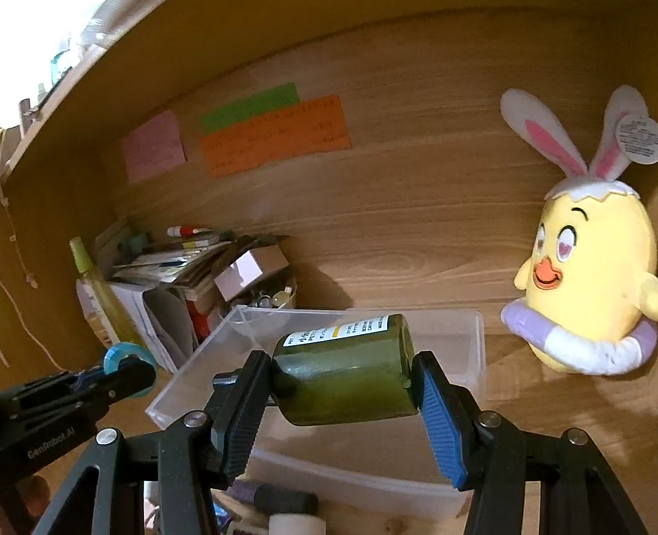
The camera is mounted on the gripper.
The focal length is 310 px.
> how far away is the spot at (124, 306) from the green bottle near (345, 376)
(in cm)
about 37.7 cm
> From this vantage point, how far off is the green bottle near (345, 376) in cm?
about 10.5 cm
> The spot at (484, 284) is how far from the spot at (579, 395) in cm?
about 18.6 cm
> Checking: how far is the spot at (384, 403) from my camera right now in cm?
about 10.2 cm
> Is the spot at (299, 306) located more distant from the camera compared to the spot at (484, 284)?
yep
> Please estimate how far the spot at (485, 424) lies from the spot at (376, 106). (in cm)
about 31.8 cm
> What's the as-the-crow-flies distance from the spot at (299, 306) to the spot at (384, 403) in cm?
about 36.4 cm
